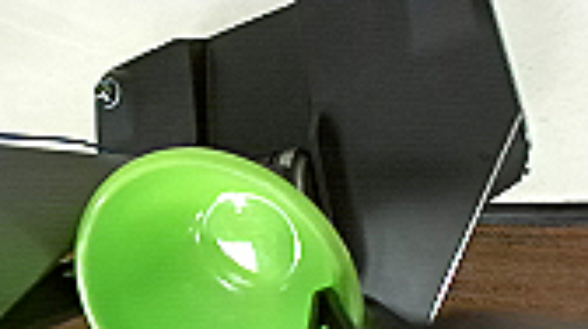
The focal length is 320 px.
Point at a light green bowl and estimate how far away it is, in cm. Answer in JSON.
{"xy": [211, 253], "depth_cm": 17.6}
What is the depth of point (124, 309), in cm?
15.3
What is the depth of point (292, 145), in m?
0.442
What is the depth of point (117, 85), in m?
0.555
